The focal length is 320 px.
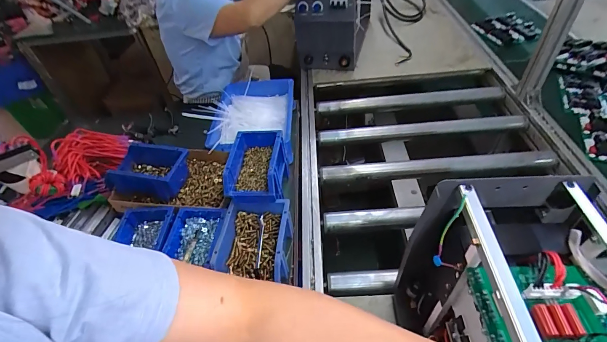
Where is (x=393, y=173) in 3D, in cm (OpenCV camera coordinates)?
(23.3, 0.6, 83.7)

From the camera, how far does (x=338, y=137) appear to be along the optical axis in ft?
3.10

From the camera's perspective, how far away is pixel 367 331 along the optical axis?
9.93 inches

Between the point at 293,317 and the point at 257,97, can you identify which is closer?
the point at 293,317

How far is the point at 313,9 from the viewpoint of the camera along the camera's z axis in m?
1.05

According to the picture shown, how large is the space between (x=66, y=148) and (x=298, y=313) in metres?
0.82

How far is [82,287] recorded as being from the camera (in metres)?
0.19

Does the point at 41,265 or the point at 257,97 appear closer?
the point at 41,265

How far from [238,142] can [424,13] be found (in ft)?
3.60

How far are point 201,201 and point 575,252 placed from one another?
632 mm

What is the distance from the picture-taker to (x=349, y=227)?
2.433ft

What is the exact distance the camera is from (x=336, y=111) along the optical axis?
104.1cm

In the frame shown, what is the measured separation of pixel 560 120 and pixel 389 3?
0.77 meters

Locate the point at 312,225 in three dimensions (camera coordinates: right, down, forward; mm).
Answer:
(21, 119, 711)

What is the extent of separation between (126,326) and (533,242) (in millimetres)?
415

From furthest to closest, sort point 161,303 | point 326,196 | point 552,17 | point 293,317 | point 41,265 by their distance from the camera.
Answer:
point 326,196 > point 552,17 > point 293,317 > point 161,303 > point 41,265

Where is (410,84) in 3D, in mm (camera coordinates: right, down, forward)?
(376, -304, 1133)

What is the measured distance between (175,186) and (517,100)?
0.97 m

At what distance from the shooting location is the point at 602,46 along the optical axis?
37.37 inches

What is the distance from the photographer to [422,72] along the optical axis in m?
1.09

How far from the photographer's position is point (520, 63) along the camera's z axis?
1.05 meters

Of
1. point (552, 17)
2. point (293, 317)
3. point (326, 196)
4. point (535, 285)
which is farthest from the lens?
point (326, 196)
